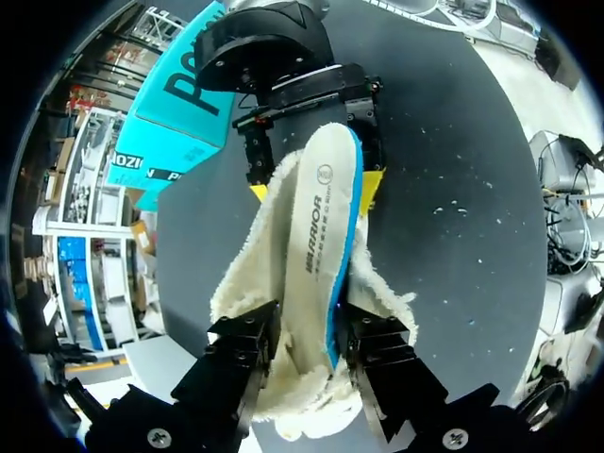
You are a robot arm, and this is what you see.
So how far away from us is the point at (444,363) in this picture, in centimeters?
~11.8 centimeters.
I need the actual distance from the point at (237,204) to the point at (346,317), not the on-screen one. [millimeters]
~201 millimeters.
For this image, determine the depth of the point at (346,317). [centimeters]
~9.2 centimeters.
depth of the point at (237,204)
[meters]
~0.241 meters.
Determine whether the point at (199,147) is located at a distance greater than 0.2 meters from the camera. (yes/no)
Yes.
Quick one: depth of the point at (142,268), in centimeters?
~156.7 centimeters.
